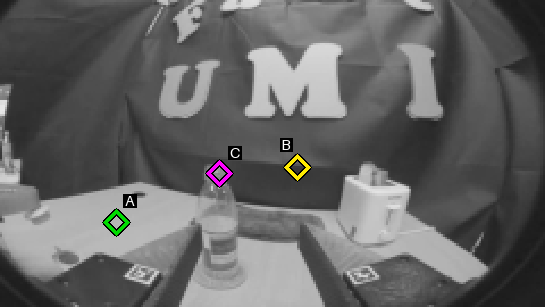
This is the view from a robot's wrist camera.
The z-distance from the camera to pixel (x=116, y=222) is 39.1 cm.
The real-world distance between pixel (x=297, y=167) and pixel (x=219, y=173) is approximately 46.7 cm.
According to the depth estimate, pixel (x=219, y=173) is 25.7 cm from the camera.
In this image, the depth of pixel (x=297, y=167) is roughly 69.7 cm.
